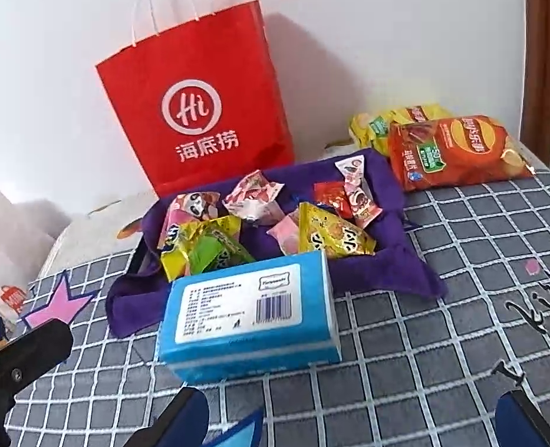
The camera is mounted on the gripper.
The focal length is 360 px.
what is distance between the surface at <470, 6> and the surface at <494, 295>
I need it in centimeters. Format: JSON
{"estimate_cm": 50.6}
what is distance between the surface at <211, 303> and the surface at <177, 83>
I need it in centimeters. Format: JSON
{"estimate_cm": 31.1}
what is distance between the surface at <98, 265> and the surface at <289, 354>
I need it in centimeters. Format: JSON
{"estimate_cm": 38.2}
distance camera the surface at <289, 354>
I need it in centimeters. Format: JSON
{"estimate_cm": 28.3}
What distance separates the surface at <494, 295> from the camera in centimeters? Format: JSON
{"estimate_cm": 29.1}
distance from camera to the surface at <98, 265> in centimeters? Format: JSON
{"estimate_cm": 52.4}
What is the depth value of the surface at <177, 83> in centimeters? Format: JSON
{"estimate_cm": 46.1}
